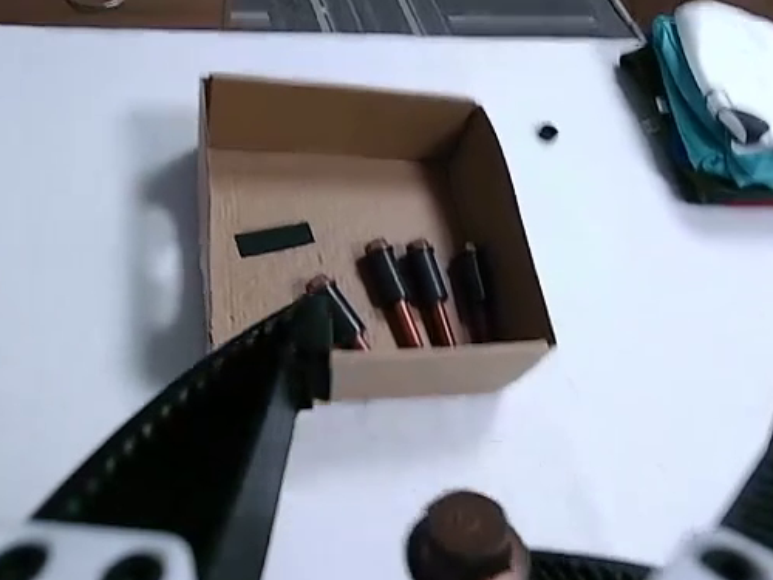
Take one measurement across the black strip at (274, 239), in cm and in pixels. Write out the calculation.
Real size ≈ 5.1 cm
Endpoints: (236, 246), (311, 233)
Size in the image = √((311 − 236)² + (246 − 233)²) = 76 px
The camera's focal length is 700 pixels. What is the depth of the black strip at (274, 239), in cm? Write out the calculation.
Distance = focal length × real size ÷ size in the image = 700 × 5.1 ÷ 76 = 47.0 cm
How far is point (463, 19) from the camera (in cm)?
234.5
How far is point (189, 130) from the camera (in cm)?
50.6
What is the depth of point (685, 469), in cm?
45.4
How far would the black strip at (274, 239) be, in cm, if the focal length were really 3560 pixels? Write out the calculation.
Distance = focal length × real size ÷ size in the image = 3560 × 5.1 ÷ 76 = 238.9 cm
